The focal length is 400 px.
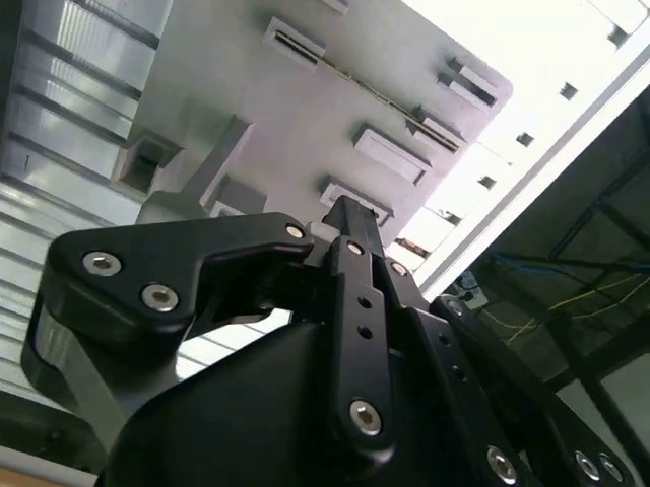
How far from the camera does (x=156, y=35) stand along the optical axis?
26.1 centimetres

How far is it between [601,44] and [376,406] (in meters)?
0.301

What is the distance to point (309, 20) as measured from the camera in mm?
248

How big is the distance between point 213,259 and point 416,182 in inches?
8.90

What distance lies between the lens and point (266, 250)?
0.342ft

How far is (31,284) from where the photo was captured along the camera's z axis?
0.378 meters

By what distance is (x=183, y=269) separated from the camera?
8.3 cm

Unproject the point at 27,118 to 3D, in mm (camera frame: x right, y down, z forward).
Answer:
(-217, -90, 292)

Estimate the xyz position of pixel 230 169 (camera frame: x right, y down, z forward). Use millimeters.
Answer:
(-70, -53, 303)

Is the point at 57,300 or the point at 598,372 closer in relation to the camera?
the point at 57,300

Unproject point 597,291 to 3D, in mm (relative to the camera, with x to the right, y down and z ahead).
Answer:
(925, 173, 1343)

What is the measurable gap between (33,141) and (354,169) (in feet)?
0.804

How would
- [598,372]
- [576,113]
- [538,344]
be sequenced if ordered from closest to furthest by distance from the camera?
[576,113] → [598,372] → [538,344]

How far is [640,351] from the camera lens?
128.9cm

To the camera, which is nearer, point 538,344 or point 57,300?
point 57,300

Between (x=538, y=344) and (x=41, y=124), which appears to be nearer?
(x=41, y=124)

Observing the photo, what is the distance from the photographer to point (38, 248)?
14.01 inches

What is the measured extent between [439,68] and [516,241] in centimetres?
113.1

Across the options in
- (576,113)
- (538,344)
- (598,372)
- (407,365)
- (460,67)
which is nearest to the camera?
(407,365)

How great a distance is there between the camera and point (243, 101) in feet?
0.908

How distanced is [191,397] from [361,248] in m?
0.077

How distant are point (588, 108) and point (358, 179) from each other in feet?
0.554

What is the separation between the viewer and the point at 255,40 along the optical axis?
0.256 meters
